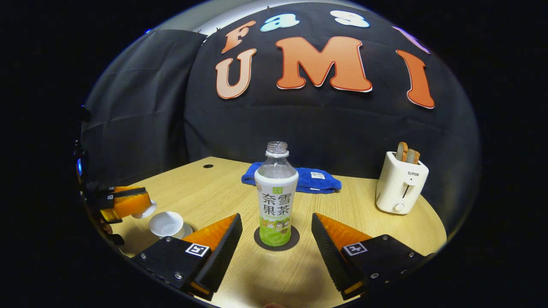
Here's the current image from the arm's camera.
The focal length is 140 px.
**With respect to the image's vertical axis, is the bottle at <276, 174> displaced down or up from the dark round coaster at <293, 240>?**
up

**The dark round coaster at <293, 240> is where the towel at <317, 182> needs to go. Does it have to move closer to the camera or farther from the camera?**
closer

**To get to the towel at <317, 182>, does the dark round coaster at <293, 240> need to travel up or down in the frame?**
up

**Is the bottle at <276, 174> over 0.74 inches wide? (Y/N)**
Y

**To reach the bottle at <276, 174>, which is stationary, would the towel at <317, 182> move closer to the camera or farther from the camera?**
closer

